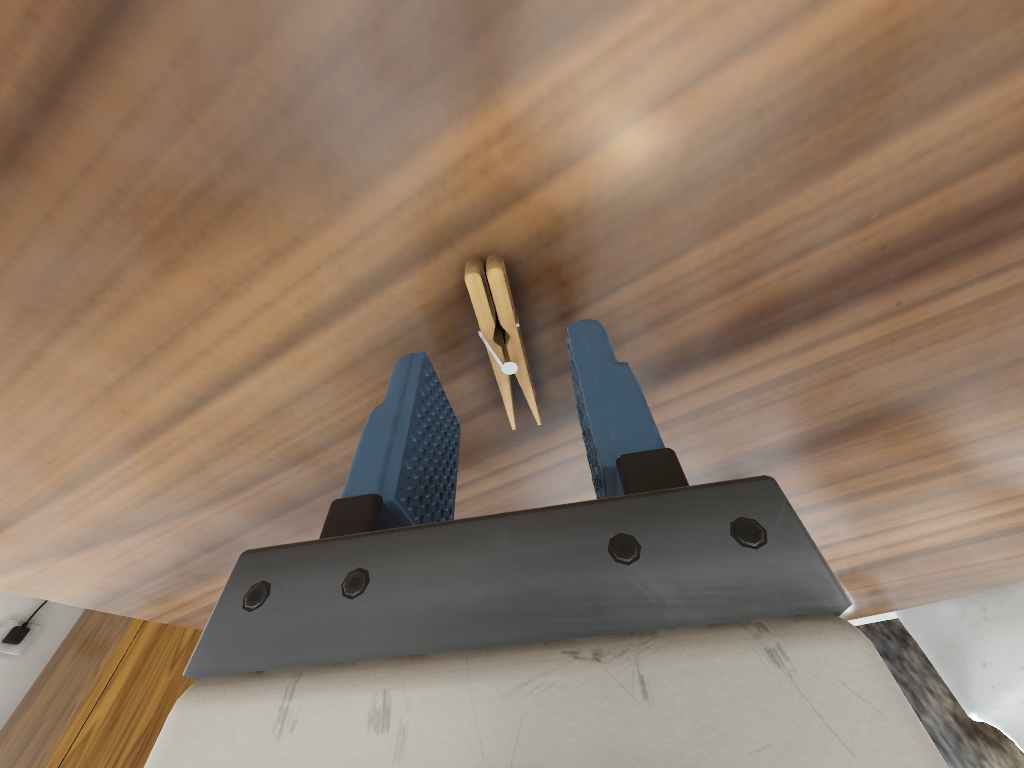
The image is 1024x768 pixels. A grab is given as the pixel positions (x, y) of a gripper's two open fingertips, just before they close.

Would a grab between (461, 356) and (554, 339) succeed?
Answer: Yes

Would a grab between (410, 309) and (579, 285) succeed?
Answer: Yes

